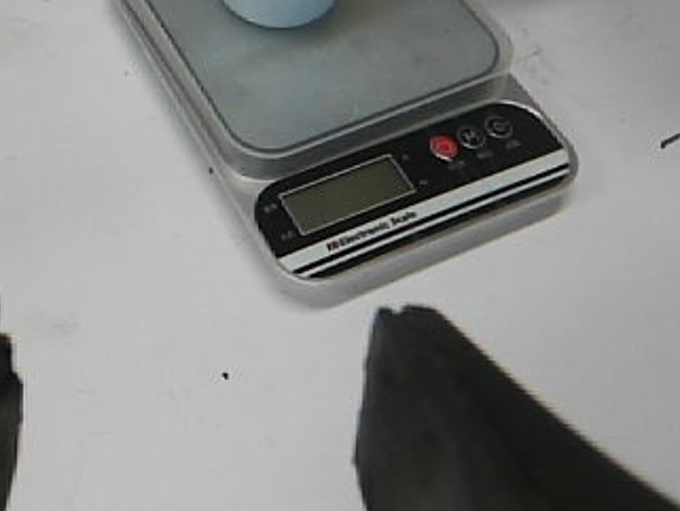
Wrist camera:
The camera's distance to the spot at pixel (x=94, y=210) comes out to 17.0 in.
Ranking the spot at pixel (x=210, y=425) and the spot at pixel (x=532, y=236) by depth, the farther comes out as the spot at pixel (x=532, y=236).
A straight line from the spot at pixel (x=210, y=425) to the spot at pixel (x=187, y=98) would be 5.5 in long.
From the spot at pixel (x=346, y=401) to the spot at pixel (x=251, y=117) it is 4.7 in.
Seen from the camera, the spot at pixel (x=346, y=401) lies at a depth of 16.0 in.
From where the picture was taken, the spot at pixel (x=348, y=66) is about 17.6 in away.
